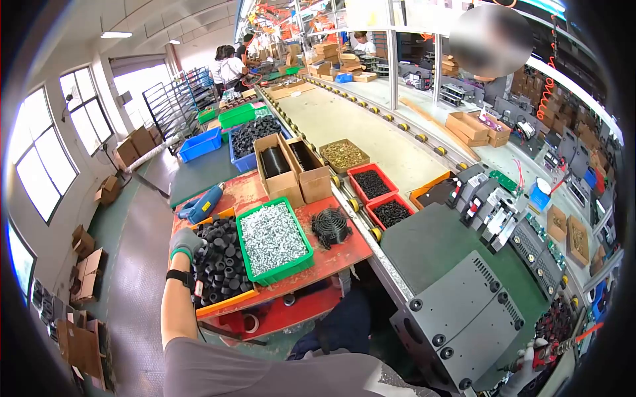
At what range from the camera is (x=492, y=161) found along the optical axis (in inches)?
27.38

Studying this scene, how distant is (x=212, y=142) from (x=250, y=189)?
1.766ft

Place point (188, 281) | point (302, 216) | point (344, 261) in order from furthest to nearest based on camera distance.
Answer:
point (302, 216) → point (344, 261) → point (188, 281)

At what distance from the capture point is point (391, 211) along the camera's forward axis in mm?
643

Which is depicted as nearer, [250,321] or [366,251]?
[366,251]

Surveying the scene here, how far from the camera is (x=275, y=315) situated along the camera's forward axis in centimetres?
81.0

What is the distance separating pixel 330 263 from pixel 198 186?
0.788 metres

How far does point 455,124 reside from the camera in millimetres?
802

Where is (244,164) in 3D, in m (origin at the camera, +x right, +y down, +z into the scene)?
(-0.331, -0.147, 0.860)

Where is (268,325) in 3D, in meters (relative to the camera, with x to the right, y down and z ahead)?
(-0.229, 0.590, 0.786)

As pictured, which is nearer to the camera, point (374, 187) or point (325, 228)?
point (325, 228)

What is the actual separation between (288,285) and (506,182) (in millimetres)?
805

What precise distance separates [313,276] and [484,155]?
96.4 cm

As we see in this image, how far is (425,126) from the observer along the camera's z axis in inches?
37.87

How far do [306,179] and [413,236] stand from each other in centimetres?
36.0

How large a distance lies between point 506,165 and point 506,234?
21.24 inches

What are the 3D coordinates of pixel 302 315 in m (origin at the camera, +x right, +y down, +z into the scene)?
(-0.071, 0.535, 0.814)

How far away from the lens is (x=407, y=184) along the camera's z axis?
2.603 feet

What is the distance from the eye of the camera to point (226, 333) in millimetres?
682

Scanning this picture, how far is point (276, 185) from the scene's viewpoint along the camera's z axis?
24.89 inches

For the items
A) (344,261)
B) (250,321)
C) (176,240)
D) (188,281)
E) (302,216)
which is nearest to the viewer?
(188,281)

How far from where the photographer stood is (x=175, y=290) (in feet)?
0.958

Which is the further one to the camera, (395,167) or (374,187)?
(395,167)
